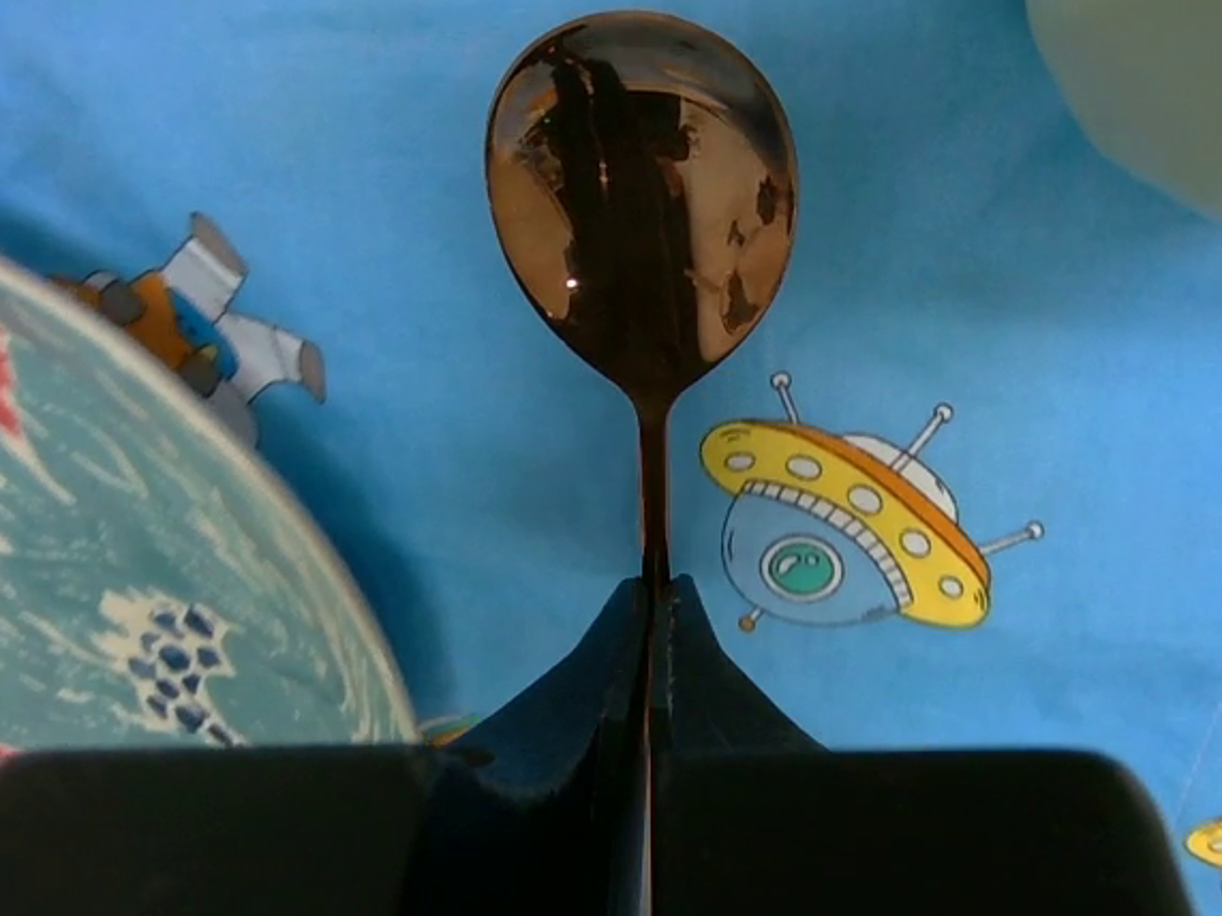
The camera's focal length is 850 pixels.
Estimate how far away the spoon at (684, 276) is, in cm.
11.5
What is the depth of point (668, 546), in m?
0.159
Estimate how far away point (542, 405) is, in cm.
15.2
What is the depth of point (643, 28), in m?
0.103
